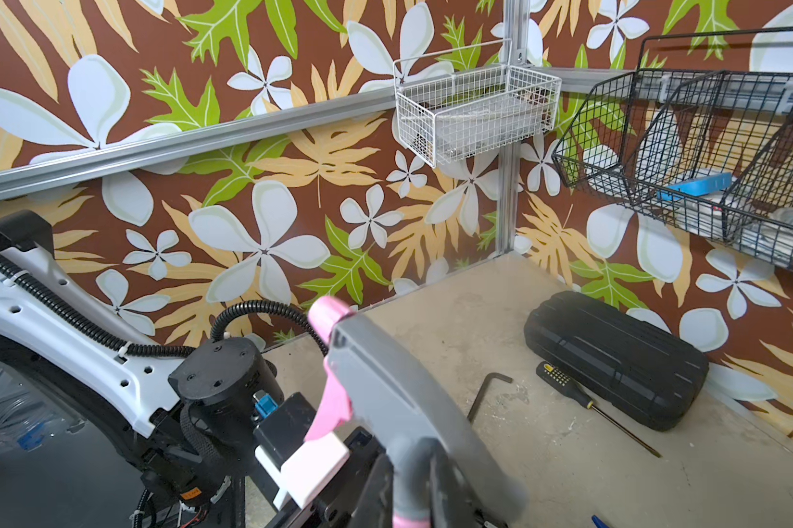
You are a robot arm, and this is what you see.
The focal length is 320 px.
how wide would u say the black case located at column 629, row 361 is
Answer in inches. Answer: 5.6 in
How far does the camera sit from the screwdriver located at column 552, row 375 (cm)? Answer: 54.3 cm
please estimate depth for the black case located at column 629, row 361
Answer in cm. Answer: 49.1 cm
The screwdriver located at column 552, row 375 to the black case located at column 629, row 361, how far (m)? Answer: 0.112 m
